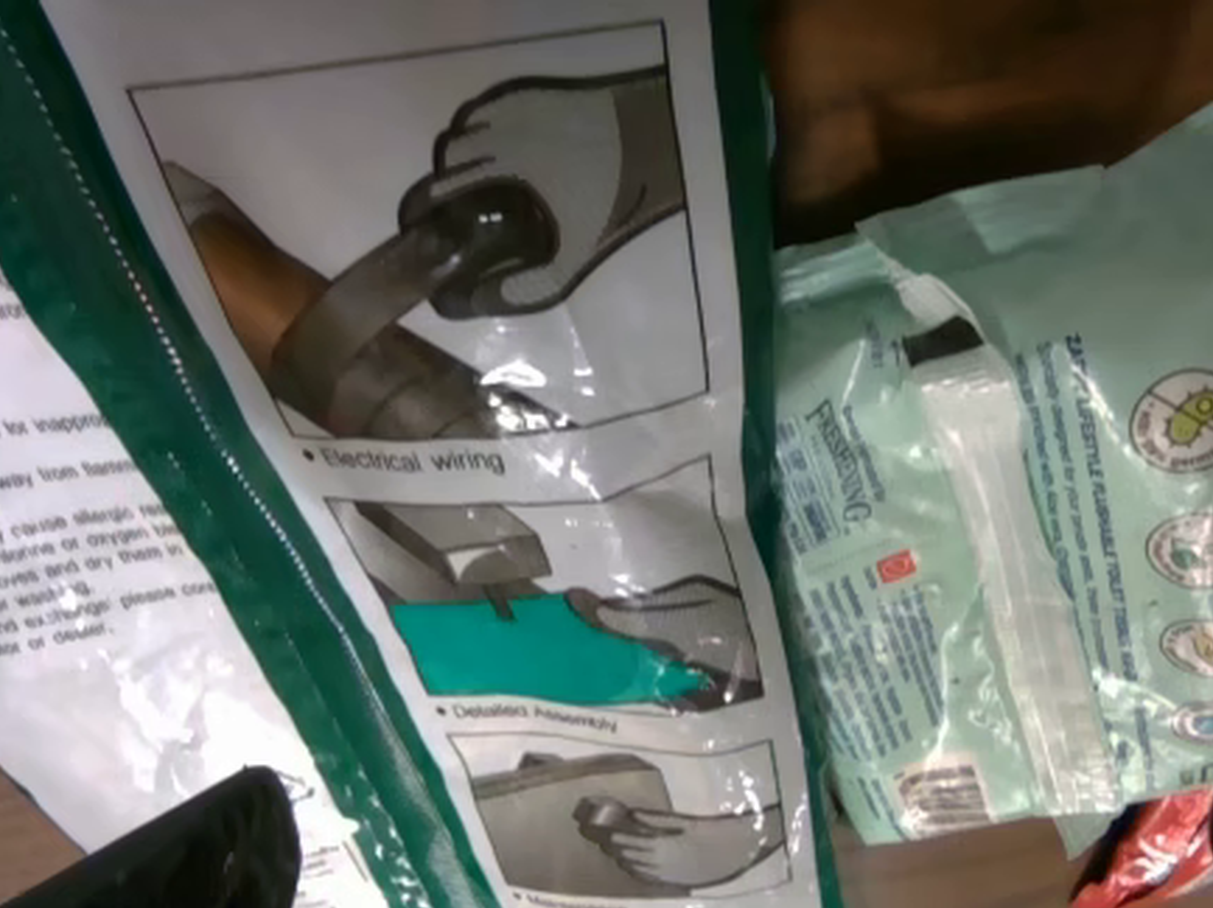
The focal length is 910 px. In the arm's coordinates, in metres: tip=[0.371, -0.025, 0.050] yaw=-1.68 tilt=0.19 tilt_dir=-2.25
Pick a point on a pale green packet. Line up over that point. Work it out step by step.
Pale green packet: pixel (962, 741)
Spot straight below the gripper: (697, 644)
Error right in the picture ≈ 0.045 m
Error up in the picture ≈ -0.034 m
Picture right, in the arm's axes = (cos(yaw), sin(yaw)) = (cos(-1.68), sin(-1.68)) = (-0.109, -0.994)
Picture up, in the arm's axes = (-sin(yaw), cos(yaw)) = (0.994, -0.109)
Move = error right × picture right + error up × picture up = 0.045 × (-0.109, -0.994) + (-0.034) × (0.994, -0.109) = (-0.039, -0.041) m
Goal = tip + move = (0.371, -0.025) + (-0.039, -0.041) = (0.332, -0.066) m
Length of the move = √((-0.039)² + (-0.041)²) = 0.057 m
Already lined up (within 0.02 m)? 0.057 ≥ 0.02, so no
